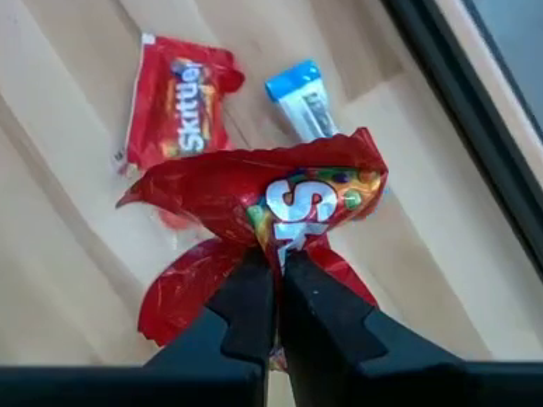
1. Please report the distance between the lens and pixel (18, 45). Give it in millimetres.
267 mm
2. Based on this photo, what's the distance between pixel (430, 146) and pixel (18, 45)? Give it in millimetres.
262 mm
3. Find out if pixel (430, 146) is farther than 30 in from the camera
no
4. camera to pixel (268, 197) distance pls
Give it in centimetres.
9.7 cm
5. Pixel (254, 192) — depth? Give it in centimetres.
9.7 cm
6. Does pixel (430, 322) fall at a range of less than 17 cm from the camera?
no
